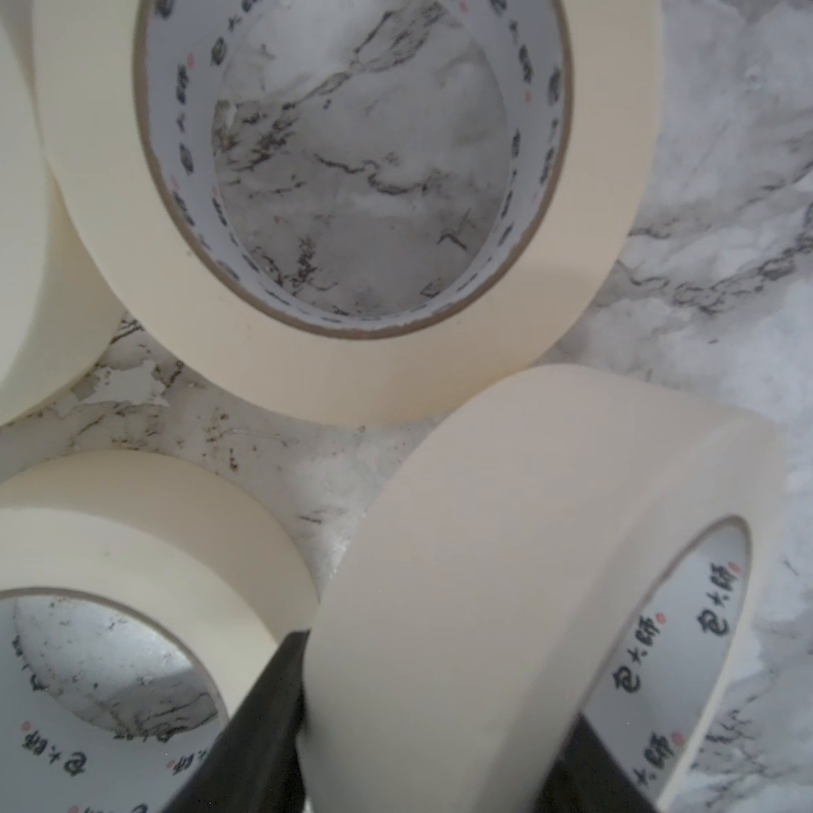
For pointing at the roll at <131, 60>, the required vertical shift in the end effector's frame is up.
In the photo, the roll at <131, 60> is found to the left of the gripper.
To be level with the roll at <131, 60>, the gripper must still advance 3.2 cm.
